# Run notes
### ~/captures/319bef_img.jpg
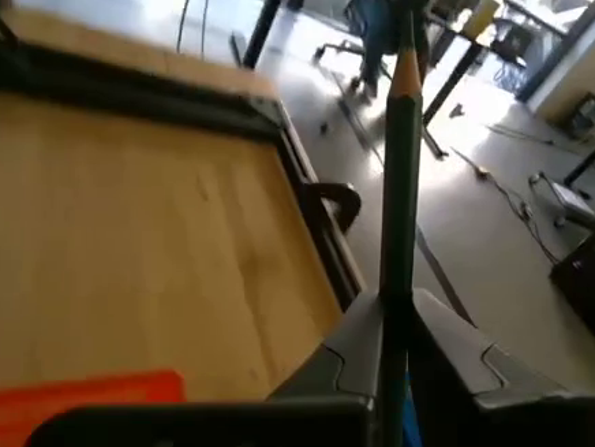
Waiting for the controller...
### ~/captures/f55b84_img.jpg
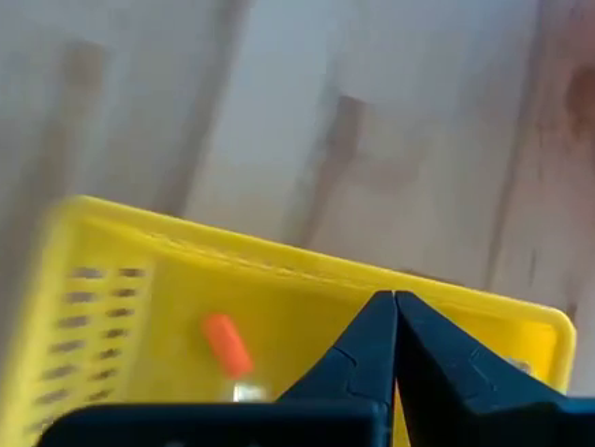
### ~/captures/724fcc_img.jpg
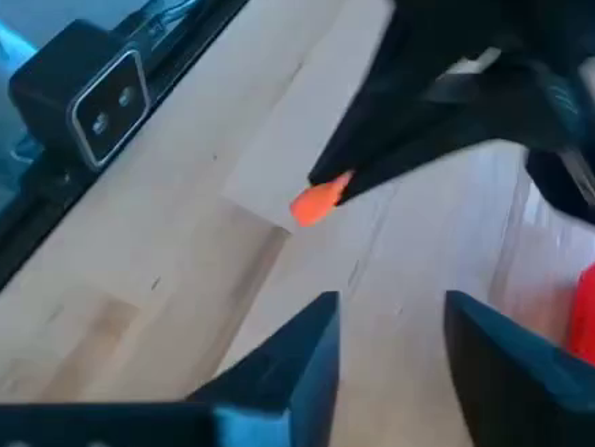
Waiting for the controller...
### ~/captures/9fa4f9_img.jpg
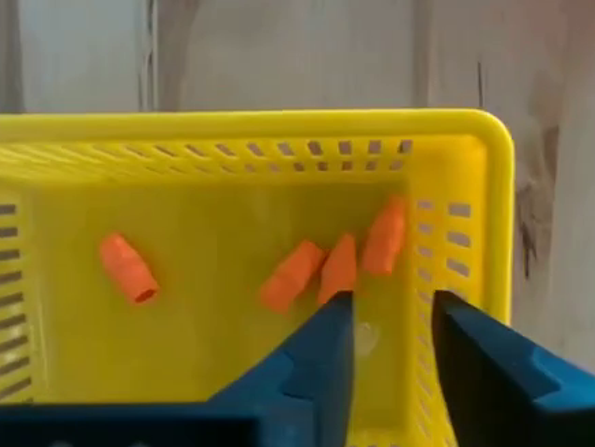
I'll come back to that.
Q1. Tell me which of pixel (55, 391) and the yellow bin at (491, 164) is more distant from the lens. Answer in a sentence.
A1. Pixel (55, 391) is further.

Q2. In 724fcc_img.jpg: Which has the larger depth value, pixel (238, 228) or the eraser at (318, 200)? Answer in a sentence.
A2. The farther one is pixel (238, 228).

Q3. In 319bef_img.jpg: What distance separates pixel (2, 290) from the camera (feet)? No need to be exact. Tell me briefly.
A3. Estimated at 1 foot.

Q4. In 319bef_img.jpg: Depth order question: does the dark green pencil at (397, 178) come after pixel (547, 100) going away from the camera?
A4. No.

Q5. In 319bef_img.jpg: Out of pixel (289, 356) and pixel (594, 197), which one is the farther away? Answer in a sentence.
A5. That's pixel (594, 197).

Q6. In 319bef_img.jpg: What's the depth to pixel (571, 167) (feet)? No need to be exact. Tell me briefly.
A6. Roughly 14 feet from the viewpoint.

